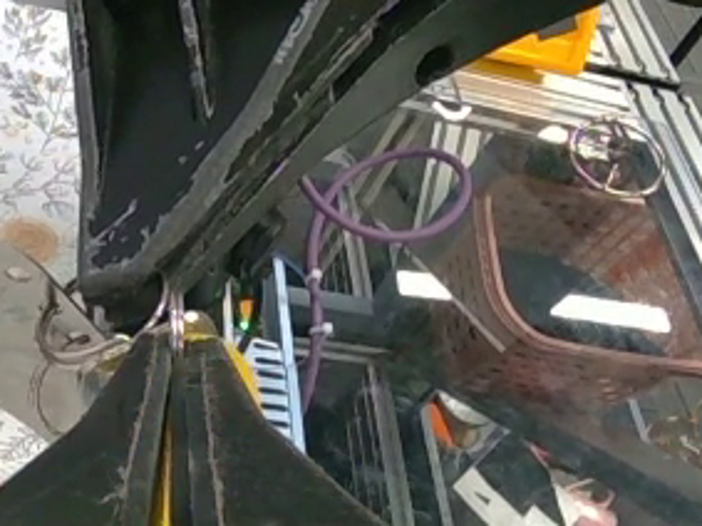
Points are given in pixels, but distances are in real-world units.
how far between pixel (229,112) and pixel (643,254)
Approx. 72.0 centimeters

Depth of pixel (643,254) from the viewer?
Approx. 84.0 centimeters

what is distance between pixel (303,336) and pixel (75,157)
Approx. 19.9 centimeters

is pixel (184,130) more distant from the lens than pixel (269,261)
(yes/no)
No

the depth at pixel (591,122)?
Approx. 93.1 centimeters

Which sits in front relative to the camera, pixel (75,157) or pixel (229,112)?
Pixel (229,112)

